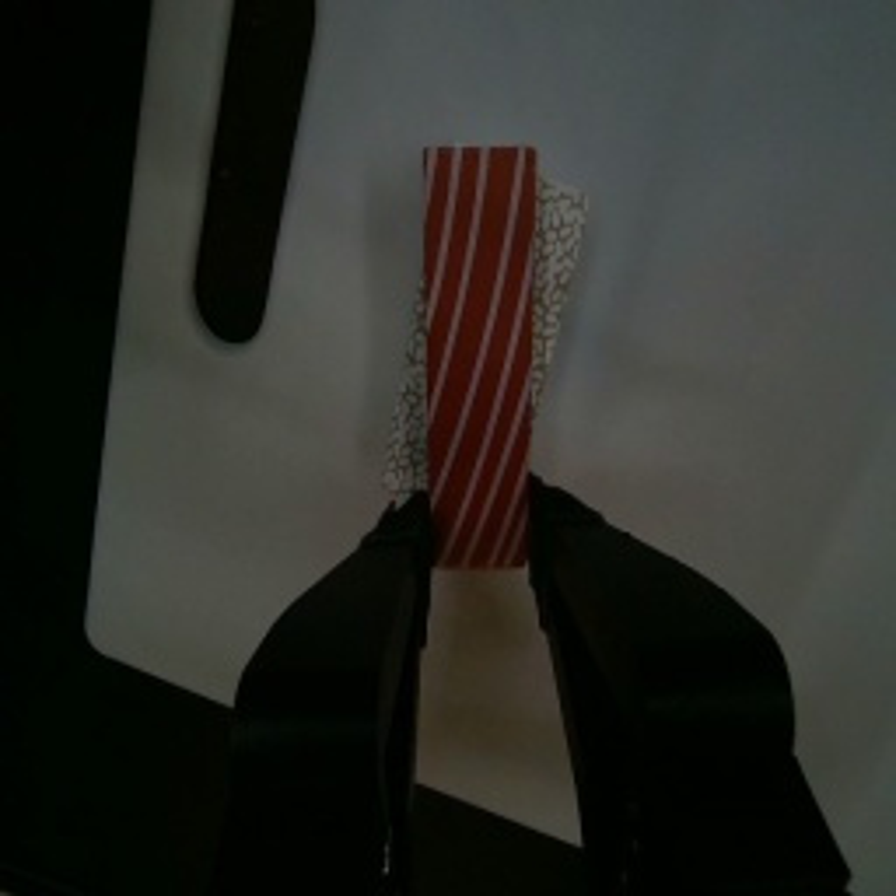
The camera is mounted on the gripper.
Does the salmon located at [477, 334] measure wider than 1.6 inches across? no
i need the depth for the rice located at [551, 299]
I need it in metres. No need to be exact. In this image, the depth of the rice located at [551, 299] is roughly 0.14 metres.
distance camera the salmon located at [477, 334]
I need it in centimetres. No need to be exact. In this image, the depth of the salmon located at [477, 334] is roughly 13 centimetres.
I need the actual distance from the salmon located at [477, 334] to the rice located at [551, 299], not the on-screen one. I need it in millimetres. The vector from the salmon located at [477, 334] to the rice located at [551, 299] has a length of 26 millimetres.
